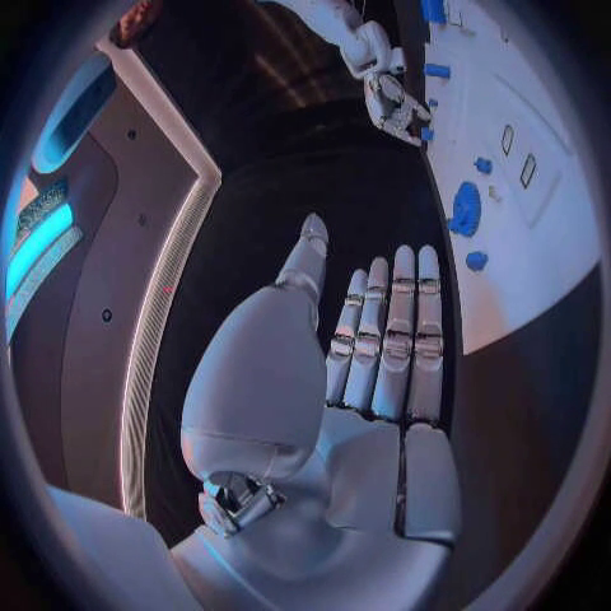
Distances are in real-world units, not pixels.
straight-line distance the point at (220, 251) to the point at (168, 301): 0.65m
straight-line distance the point at (210, 176) to the point at (197, 311): 1.28m
straight-line distance the point at (285, 144) to the point at (220, 228): 0.83m
the point at (191, 140) depth estimate: 1.24m
the point at (220, 228) camera distance: 1.25m
less depth (the point at (210, 176) vs the point at (285, 144)): the point at (285, 144)
depth at the point at (197, 311): 1.03m
the point at (220, 251) camera depth: 1.14m
